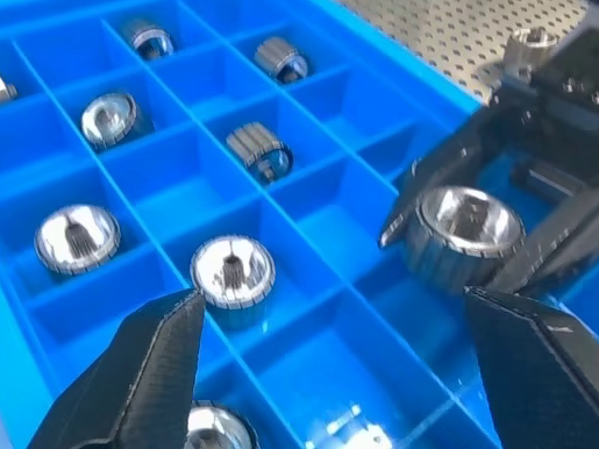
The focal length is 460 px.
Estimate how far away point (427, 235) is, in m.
0.15
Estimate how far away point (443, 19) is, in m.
0.43
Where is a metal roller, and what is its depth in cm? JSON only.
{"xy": [462, 232], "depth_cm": 15.0}
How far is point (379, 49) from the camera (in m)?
0.24
